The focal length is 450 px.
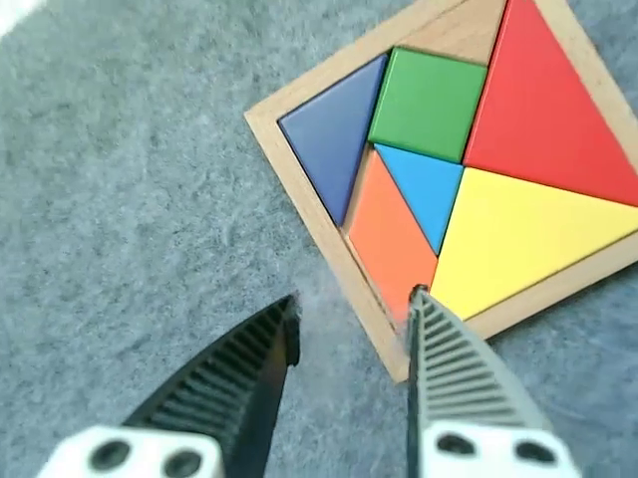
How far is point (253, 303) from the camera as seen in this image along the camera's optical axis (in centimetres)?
18.6

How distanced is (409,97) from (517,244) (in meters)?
0.067

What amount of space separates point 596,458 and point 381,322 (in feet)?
0.311

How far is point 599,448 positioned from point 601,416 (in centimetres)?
1.2

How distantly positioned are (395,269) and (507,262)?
40 millimetres

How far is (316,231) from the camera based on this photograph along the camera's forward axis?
0.576 ft

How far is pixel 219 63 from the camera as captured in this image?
185 millimetres

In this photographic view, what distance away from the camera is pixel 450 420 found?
8.0 cm

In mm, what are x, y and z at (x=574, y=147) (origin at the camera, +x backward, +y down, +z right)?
(-160, -32, 90)

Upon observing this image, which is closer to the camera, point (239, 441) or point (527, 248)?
point (239, 441)

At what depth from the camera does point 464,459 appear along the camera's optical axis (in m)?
0.071

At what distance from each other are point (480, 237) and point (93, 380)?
0.564 feet

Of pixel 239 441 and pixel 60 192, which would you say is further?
pixel 60 192

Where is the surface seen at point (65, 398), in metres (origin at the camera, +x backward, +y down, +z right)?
(-0.198, 0.070, -0.112)

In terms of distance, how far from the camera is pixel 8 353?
7.94 inches

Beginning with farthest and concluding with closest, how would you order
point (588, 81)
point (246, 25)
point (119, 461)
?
1. point (246, 25)
2. point (588, 81)
3. point (119, 461)

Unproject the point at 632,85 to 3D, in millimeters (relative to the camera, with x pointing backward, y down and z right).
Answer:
(-164, -57, 114)

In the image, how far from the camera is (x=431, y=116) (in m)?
0.165

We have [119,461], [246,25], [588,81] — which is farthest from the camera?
[246,25]

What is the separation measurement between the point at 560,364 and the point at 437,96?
111mm

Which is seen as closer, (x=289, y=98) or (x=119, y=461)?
(x=119, y=461)

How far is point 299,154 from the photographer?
175 millimetres

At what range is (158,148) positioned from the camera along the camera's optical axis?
190mm
